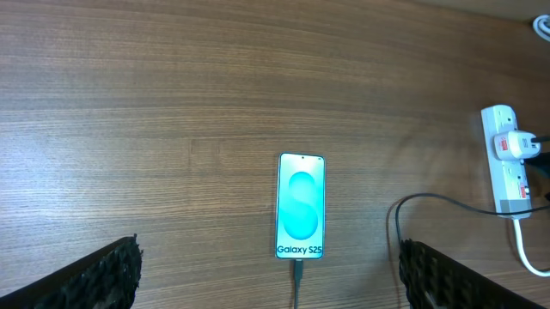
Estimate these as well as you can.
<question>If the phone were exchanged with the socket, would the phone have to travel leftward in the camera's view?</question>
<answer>no</answer>
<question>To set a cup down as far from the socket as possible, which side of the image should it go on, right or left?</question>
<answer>left</answer>
